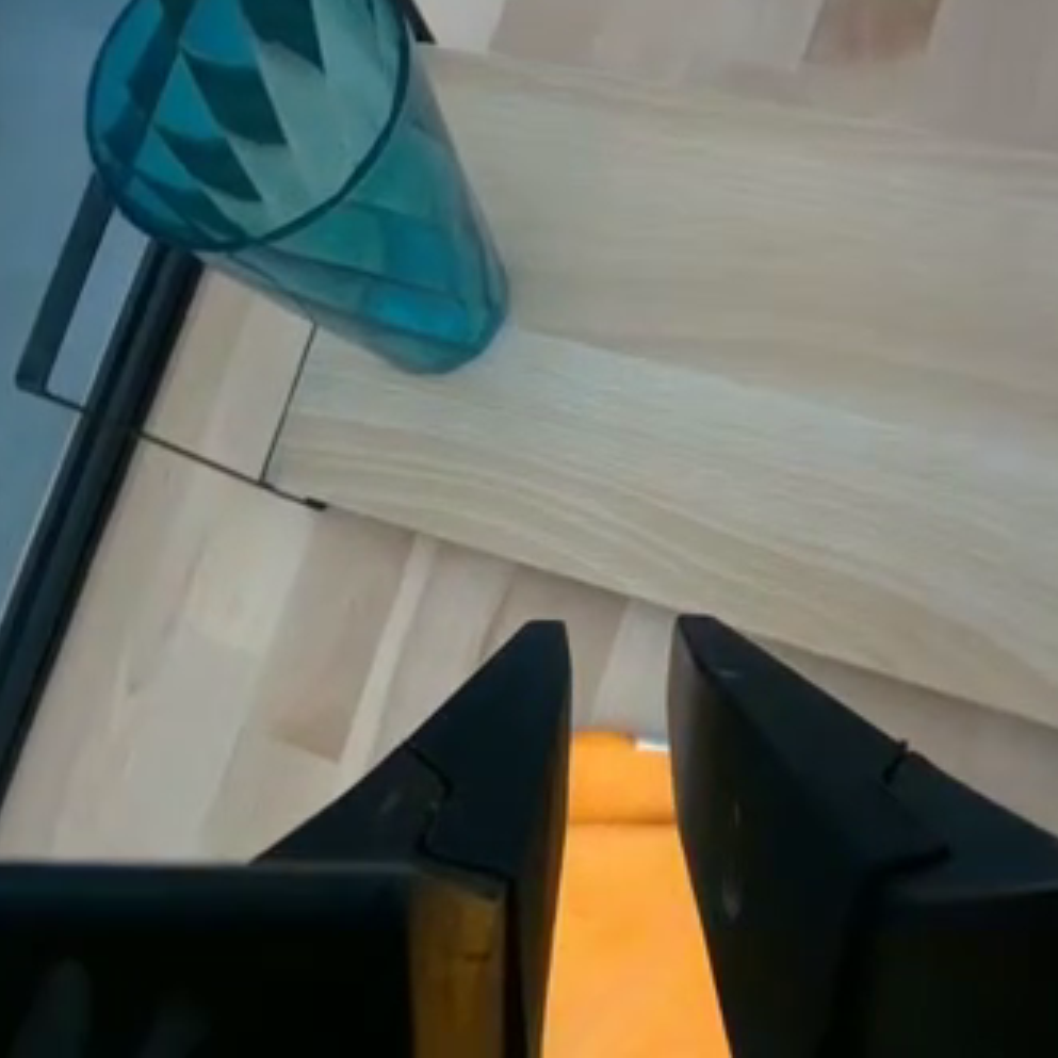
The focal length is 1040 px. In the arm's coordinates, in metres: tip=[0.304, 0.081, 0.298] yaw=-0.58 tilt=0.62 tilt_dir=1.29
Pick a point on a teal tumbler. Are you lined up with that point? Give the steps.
Teal tumbler: pixel (273, 148)
Spot straight below the gripper: (723, 726)
Gap right in the image ≈ -0.123 m
Gap up in the image ≈ 0.174 m
Image right, in the arm's axes = (cos(yaw), sin(yaw)) = (cos(-0.58), sin(-0.58)) = (0.836, -0.548)
Image up, in the arm's axes = (-sin(yaw), cos(yaw)) = (0.548, 0.836)
Move = gap right × image right + gap up × image up = -0.123 × (0.836, -0.548) + 0.174 × (0.548, 0.836) = (-0.007, 0.213) m
Goal = tip + move = (0.304, 0.081) + (-0.007, 0.213) = (0.297, 0.294) m
Length of the move = √((-0.007)² + 0.213²) = 0.213 m
Lined up (within 0.02 m)? 0.213 ≥ 0.02, so no
